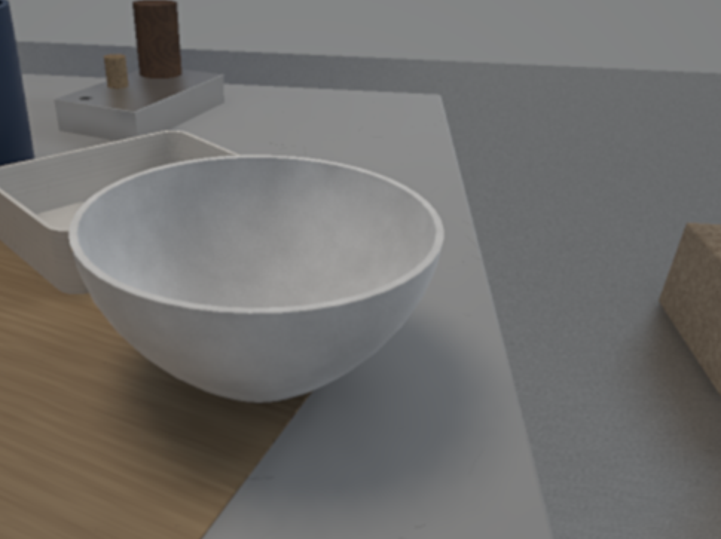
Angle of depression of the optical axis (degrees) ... 28 deg
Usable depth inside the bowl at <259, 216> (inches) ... 2.7 inches
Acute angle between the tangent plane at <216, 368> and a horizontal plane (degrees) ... 64 deg
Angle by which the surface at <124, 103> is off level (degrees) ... 2 deg
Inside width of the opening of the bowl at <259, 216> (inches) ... 5.5 inches
